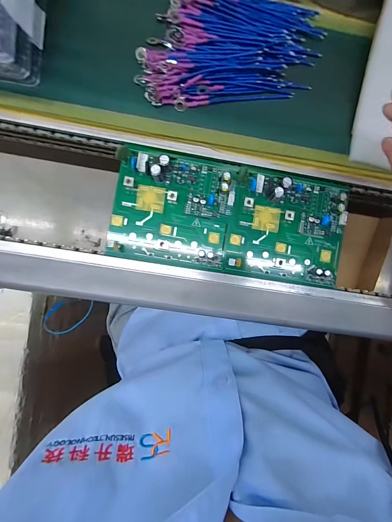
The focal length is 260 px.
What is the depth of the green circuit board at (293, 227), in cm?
28.4
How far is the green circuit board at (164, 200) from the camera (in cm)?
27.5
